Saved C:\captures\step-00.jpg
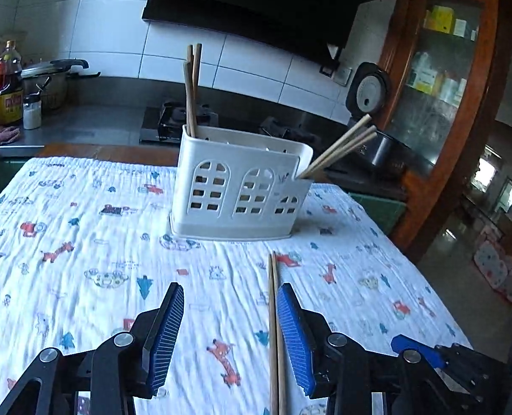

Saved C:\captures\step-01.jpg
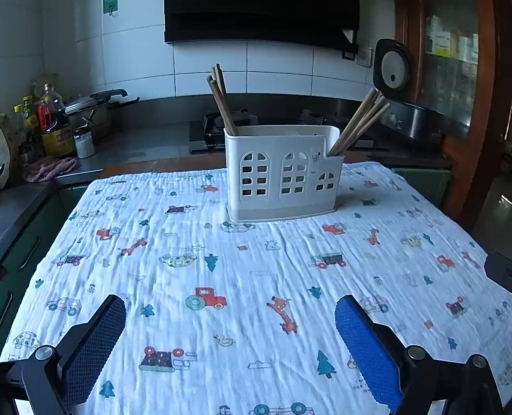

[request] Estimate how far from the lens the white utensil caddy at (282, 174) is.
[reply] About 393 mm.
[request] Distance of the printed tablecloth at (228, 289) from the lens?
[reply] About 297 mm.
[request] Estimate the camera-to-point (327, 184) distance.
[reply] About 428 mm.
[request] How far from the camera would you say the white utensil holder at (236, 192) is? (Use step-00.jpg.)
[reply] About 337 mm.
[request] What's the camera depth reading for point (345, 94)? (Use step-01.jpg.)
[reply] About 1249 mm.
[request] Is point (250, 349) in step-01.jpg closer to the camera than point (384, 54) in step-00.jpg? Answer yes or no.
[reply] Yes.
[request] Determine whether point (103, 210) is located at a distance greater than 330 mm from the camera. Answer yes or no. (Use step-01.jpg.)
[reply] Yes.
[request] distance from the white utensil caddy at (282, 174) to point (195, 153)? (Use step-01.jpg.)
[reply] About 439 mm.
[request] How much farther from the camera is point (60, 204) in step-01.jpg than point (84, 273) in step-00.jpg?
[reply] 416 mm.
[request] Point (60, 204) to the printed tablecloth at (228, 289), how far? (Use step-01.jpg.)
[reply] About 691 mm.
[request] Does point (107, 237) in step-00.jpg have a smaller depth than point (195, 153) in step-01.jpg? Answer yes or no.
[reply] Yes.
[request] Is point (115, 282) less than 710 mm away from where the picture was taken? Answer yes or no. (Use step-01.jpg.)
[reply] Yes.
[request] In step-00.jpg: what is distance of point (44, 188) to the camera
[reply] About 336 mm.
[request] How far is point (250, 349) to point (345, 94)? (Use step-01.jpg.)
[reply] About 1350 mm.
